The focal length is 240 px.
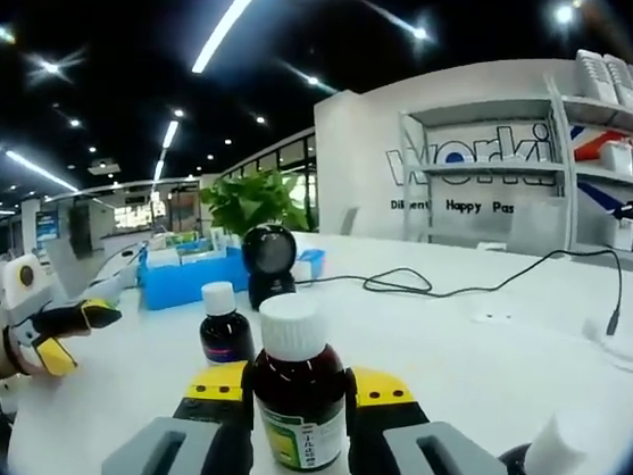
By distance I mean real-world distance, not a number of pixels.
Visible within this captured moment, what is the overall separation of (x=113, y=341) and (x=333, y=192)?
3.24 meters

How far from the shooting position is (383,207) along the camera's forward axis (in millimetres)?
2899

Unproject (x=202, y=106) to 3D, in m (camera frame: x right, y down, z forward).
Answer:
(-1.775, -2.133, 3.123)

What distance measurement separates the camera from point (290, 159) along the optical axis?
4789 millimetres

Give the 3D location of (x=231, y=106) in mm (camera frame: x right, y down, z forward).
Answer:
(-1359, -2171, 3342)

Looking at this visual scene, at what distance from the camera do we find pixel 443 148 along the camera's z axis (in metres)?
2.21

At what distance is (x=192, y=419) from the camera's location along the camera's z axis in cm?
5.1

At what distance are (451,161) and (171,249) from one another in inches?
101.93

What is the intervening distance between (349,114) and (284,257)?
3124mm

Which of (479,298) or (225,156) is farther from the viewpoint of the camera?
(225,156)

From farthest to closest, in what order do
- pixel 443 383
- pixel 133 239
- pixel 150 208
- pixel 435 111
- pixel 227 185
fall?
1. pixel 150 208
2. pixel 133 239
3. pixel 435 111
4. pixel 227 185
5. pixel 443 383

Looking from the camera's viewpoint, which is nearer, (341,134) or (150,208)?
(341,134)

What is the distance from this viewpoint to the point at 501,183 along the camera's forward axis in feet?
5.86

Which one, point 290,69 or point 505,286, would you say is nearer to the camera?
point 505,286

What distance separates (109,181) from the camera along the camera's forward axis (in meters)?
4.80

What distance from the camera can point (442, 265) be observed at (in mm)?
569

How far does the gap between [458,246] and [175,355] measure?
2.51 meters

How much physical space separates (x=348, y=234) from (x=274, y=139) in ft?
11.84

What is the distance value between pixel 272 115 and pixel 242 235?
12.687 feet

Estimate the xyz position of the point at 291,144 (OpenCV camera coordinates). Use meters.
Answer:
(-0.499, -1.917, 4.698)

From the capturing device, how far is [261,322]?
93mm

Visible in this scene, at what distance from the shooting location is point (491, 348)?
0.659 feet

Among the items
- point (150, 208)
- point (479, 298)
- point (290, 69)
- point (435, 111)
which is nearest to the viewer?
point (479, 298)
